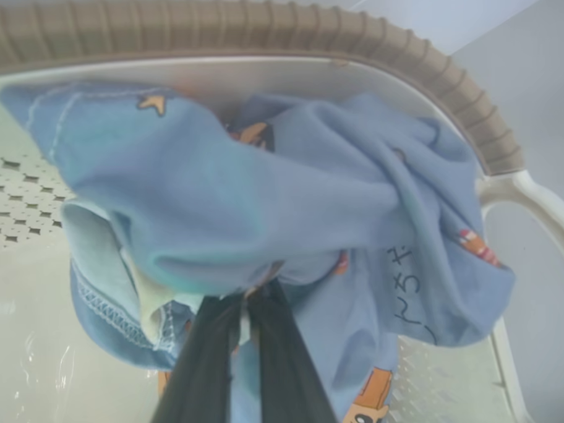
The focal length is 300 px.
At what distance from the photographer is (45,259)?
0.161 meters

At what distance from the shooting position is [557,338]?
0.336m

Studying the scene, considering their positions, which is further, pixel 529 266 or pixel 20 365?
pixel 529 266

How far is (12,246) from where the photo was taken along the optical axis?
0.142 m

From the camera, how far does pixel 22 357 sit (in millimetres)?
156

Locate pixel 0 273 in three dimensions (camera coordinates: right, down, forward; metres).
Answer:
(-0.155, 0.035, 0.149)

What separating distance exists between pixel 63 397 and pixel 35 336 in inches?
1.52

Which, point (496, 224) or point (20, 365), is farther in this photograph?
point (496, 224)

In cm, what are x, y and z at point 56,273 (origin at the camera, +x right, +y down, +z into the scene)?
(-13.4, 3.7, 16.7)

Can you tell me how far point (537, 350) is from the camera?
12.65 inches

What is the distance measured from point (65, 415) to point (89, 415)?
1.3cm

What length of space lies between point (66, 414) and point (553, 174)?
49.3 centimetres

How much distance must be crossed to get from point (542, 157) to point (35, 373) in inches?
19.45

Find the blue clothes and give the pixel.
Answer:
[228, 198]

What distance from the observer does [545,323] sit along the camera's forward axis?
33.2 centimetres

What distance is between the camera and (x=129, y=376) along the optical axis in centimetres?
17.8

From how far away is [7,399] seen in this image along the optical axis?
0.494 ft
